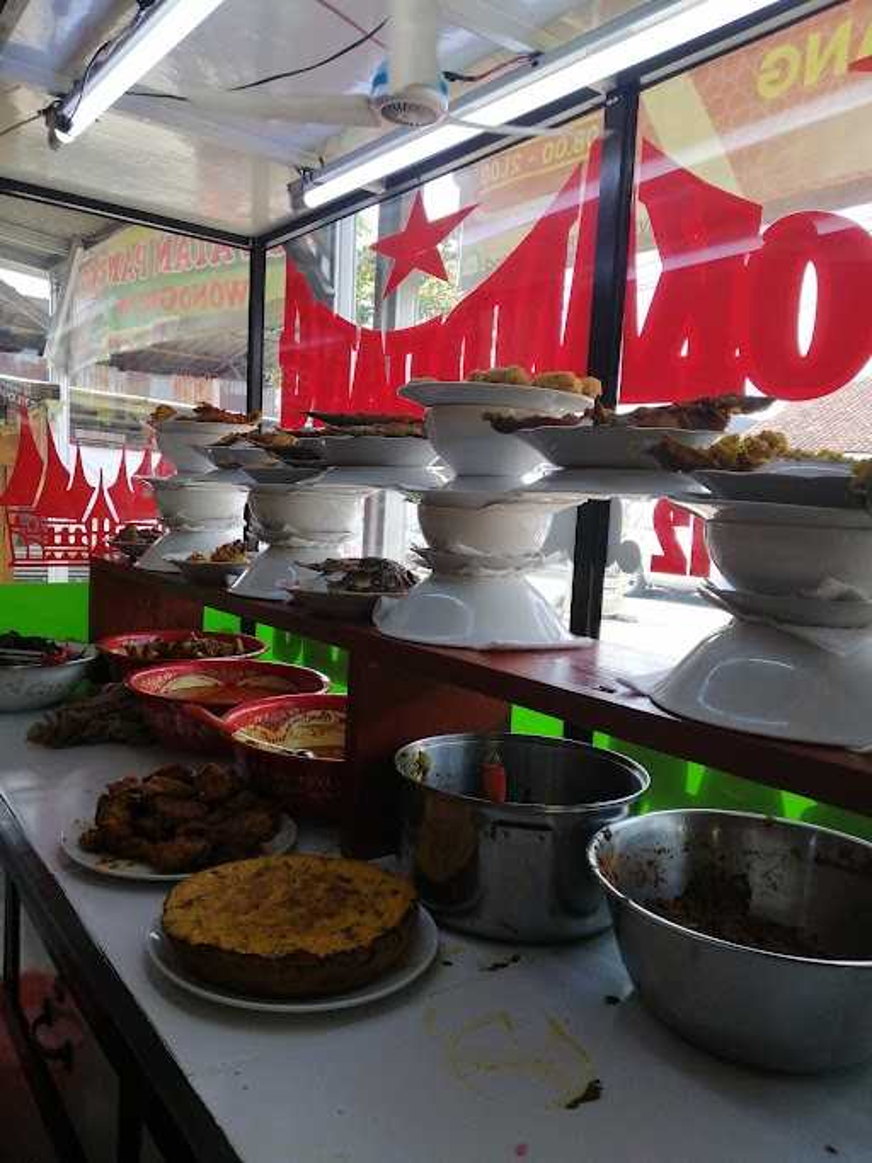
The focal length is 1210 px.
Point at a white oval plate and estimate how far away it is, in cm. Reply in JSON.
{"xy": [343, 1000], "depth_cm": 102.9}
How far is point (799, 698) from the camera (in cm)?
93.7
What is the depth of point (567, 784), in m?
1.320
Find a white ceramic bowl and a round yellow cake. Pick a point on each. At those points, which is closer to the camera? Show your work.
White ceramic bowl: pixel (476, 615), depth: about 125.8 cm
Round yellow cake: pixel (290, 925), depth: about 107.6 cm
Comparison: 107.6 < 125.8
Closer: round yellow cake
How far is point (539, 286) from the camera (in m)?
1.652
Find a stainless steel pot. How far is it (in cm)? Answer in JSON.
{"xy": [511, 835], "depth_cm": 112.3}
